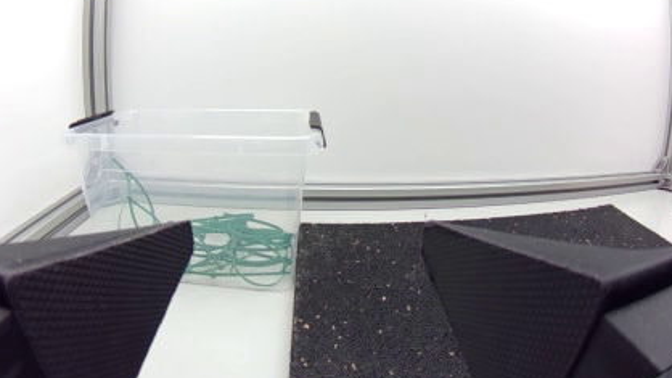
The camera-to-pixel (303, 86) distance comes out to 59.1 centimeters.
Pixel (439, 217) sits 58.8 centimeters from the camera.
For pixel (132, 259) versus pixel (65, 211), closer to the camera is pixel (132, 259).
